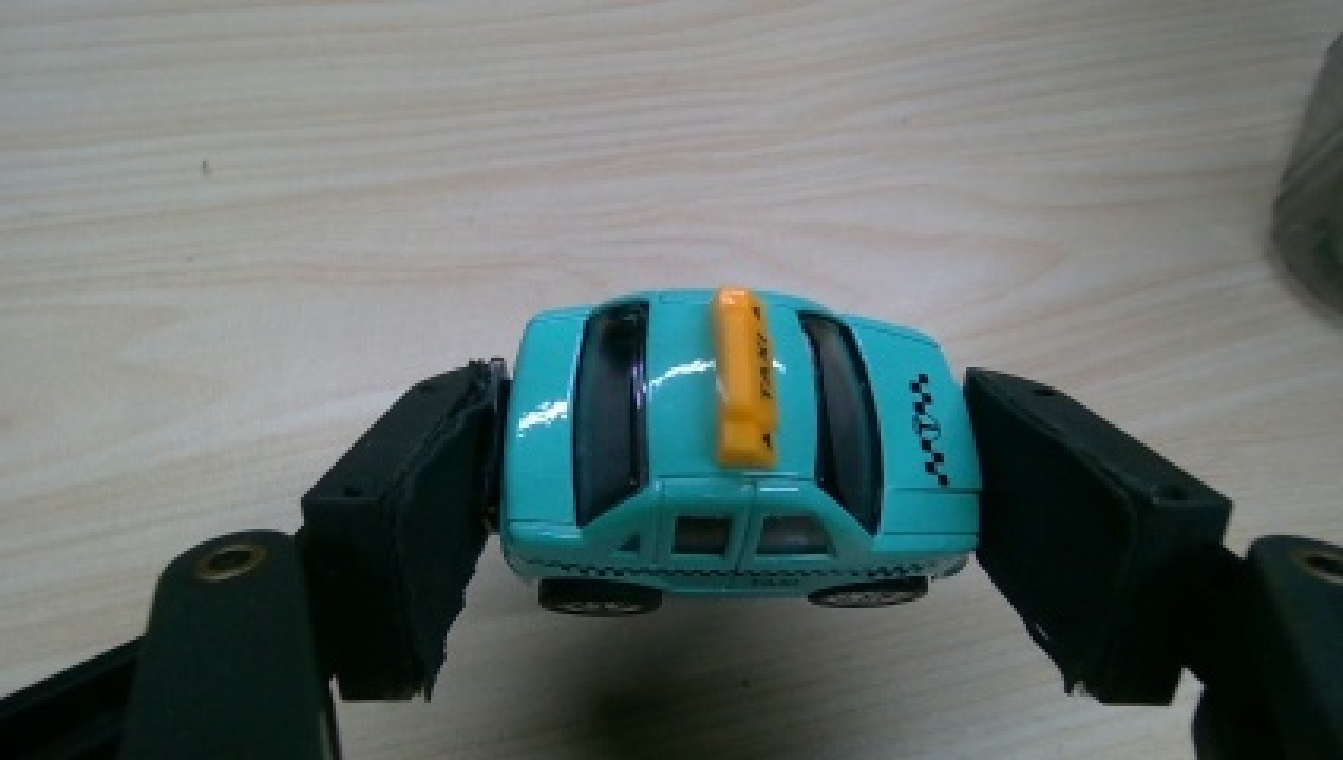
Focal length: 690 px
- narrower than 1.5 cm, the small teal toy taxi? Answer yes or no.
- no
- What would a ruler say the small teal toy taxi is, lengthwise (cm)? A rough figure will do. Tell me briefly.
- Around 6 cm, longest side.
